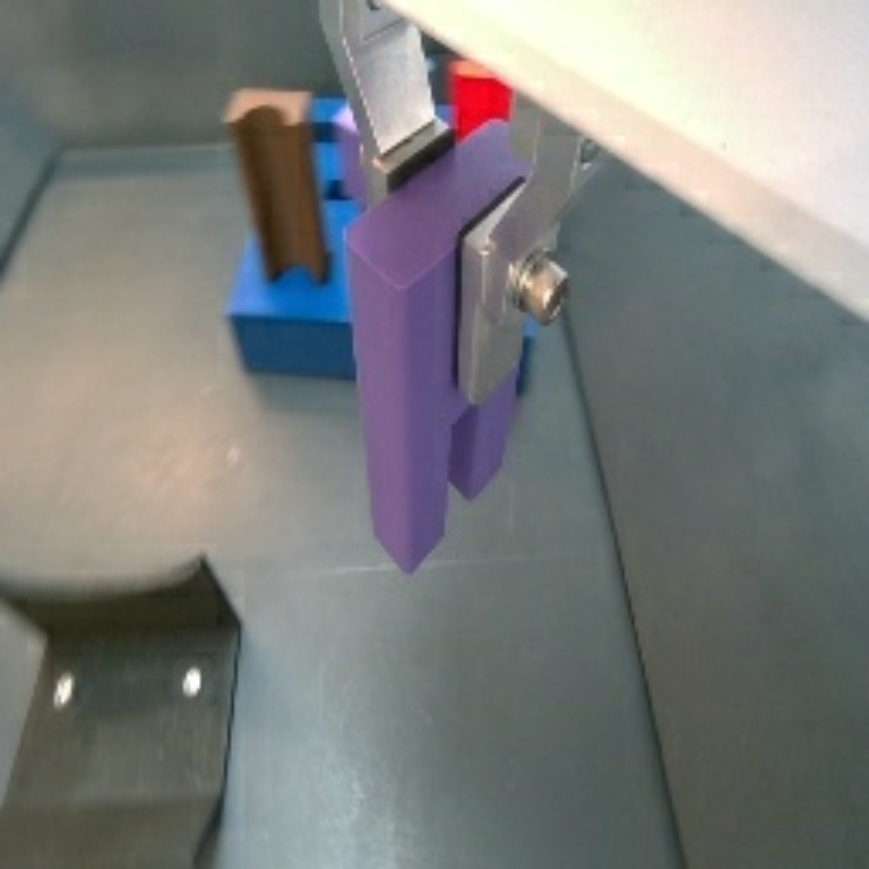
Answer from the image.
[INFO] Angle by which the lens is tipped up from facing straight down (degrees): 36
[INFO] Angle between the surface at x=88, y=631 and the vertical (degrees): 2
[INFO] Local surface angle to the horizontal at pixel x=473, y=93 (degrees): 89
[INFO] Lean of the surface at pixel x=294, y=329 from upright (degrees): 2
